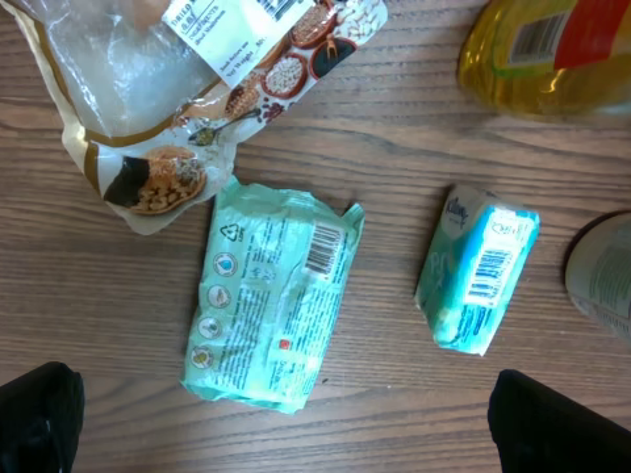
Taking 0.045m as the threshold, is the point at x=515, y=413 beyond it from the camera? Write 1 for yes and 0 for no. 1
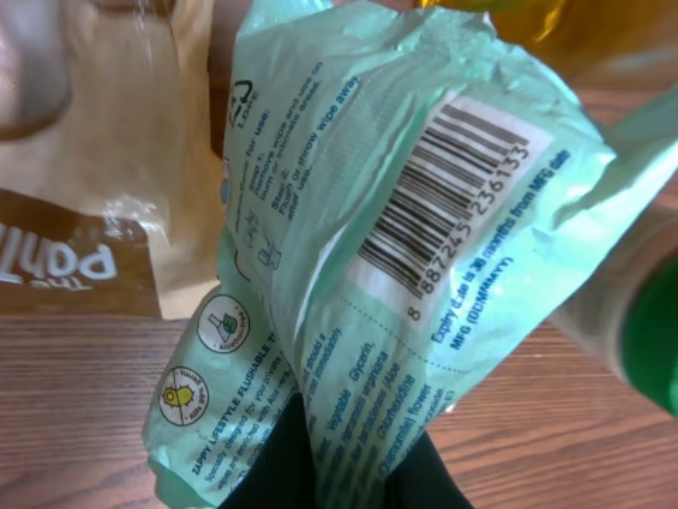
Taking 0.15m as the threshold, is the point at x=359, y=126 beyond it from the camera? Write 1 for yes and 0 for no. 0
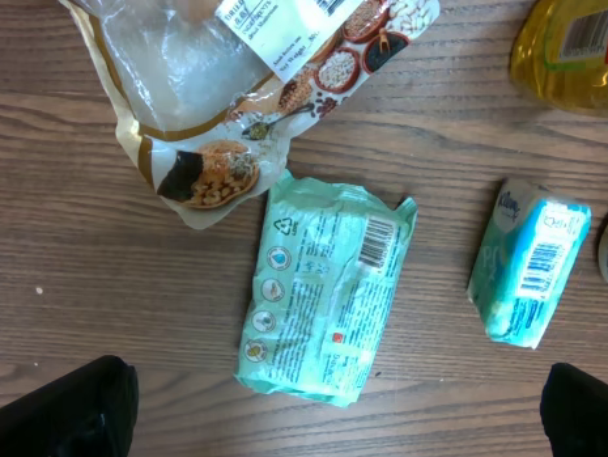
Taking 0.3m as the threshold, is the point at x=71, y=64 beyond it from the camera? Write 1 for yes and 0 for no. 0
